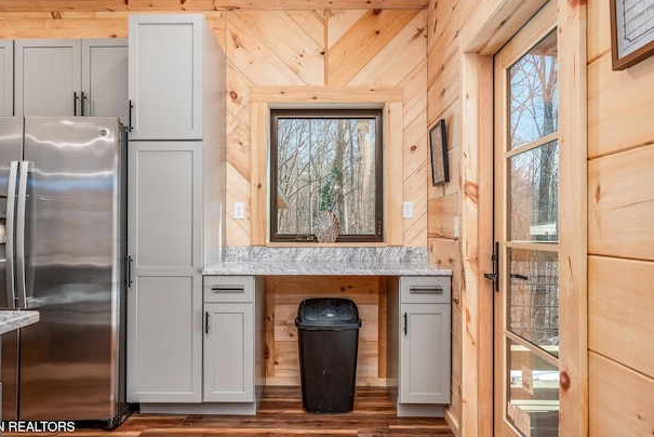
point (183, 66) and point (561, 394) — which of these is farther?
point (183, 66)

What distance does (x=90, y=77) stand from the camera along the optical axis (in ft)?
9.54

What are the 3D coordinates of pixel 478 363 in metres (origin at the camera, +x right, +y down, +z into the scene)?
(0.80, 0.77, 2.28)

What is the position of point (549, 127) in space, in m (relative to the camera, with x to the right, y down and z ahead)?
(0.87, -0.36, 1.68)

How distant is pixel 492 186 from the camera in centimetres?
224

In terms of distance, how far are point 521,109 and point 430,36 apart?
4.56ft

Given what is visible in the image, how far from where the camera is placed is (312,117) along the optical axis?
10.9ft

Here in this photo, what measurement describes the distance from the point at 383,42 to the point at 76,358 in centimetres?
291

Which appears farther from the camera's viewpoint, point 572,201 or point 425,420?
point 425,420

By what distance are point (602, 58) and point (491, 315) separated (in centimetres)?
145

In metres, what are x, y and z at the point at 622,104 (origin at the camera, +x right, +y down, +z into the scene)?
(0.73, -0.28, 1.07)

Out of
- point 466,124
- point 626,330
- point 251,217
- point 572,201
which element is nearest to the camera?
point 626,330

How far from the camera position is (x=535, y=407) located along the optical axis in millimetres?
1803

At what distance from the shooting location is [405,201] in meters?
3.20

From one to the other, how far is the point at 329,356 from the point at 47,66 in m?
2.71

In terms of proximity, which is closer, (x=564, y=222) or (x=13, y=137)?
(x=564, y=222)

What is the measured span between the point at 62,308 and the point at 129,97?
132 cm

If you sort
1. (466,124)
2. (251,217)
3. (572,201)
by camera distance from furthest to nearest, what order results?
(251,217)
(466,124)
(572,201)

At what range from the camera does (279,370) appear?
3.20 m

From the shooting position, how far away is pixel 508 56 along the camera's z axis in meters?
2.08

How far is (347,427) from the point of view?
2.54 metres

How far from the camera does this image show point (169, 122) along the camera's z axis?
2.67m

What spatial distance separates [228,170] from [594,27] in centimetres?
250
